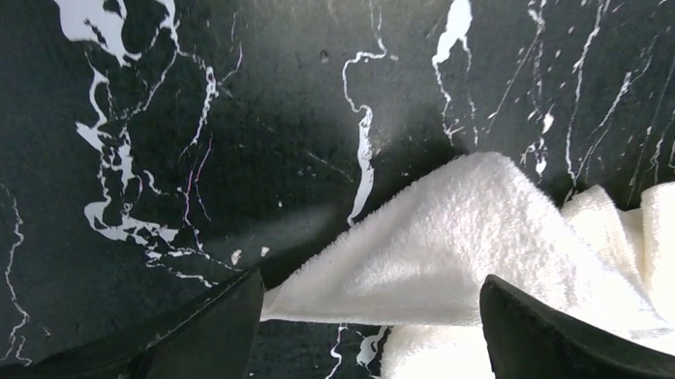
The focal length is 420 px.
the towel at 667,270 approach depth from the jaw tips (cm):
3.6
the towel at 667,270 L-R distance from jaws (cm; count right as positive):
14.9
